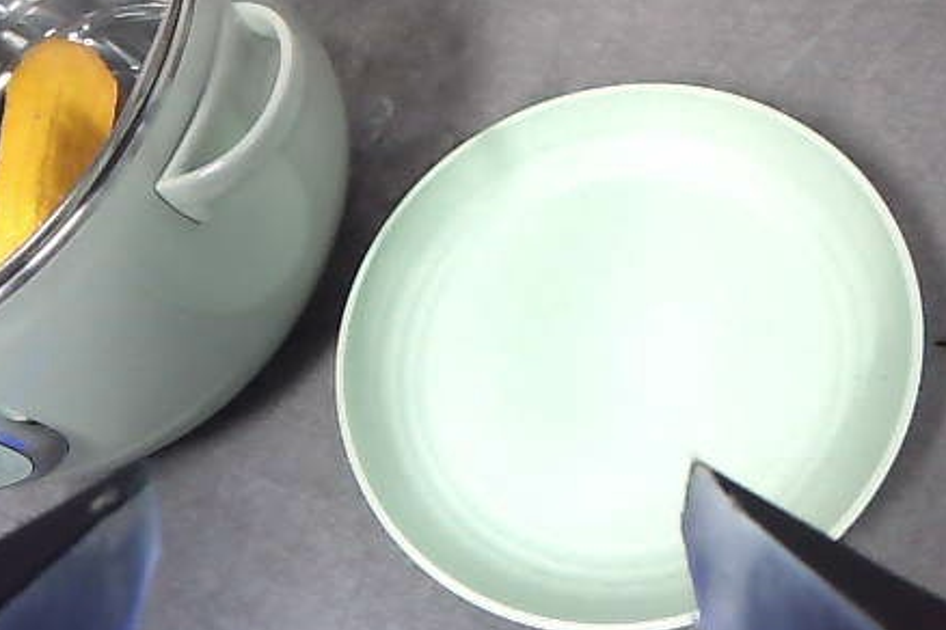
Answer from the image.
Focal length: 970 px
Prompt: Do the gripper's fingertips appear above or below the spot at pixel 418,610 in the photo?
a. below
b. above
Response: b

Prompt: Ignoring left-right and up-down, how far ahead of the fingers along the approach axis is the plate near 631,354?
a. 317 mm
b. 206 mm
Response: b

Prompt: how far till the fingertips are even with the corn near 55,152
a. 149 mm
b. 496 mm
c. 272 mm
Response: c

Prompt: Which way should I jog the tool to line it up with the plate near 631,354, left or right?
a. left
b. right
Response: b

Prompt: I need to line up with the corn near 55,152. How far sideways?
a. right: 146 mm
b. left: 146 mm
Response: b

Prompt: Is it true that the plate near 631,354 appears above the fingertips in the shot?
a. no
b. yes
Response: b

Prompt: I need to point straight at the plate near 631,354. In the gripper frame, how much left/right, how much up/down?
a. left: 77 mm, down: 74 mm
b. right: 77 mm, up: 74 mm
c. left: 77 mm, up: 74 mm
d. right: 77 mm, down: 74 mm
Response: d

